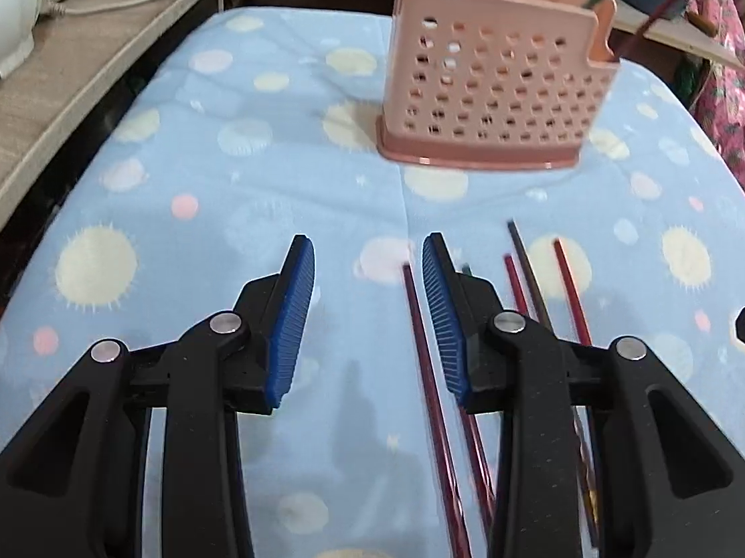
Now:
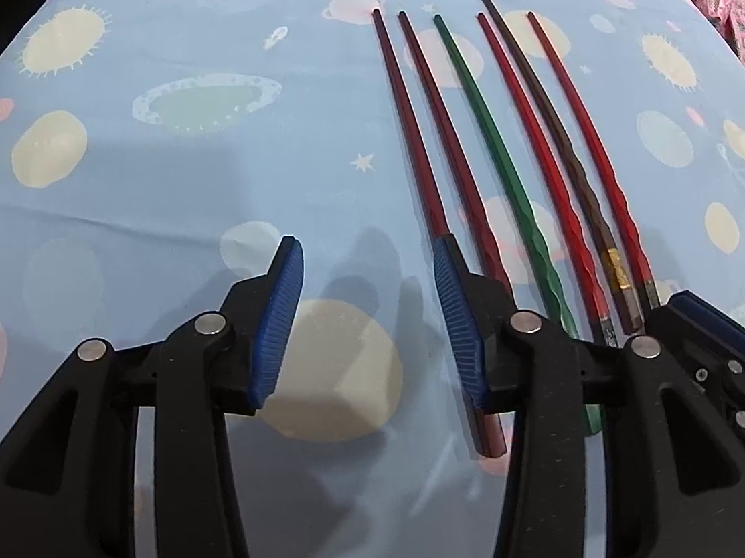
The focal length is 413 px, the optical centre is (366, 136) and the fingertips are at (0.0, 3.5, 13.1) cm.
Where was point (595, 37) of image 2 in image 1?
[617, 252]
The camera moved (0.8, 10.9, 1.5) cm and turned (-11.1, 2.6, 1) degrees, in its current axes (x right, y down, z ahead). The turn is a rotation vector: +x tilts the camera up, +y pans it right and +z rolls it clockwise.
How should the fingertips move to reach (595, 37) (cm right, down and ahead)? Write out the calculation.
Match in image 1: (617, 252)
Lens distortion: too large to triangulate
Depth by eye ≈ 27.3 cm
Right of the camera ≈ 17.4 cm
Down from the camera ≈ -7.6 cm
Offset = (right, down, depth) - fingertips = (17.4, -7.6, 27.3) - (0.0, 3.5, 13.1) = (17.4, -11.1, 14.2) cm
Between the fingers? no
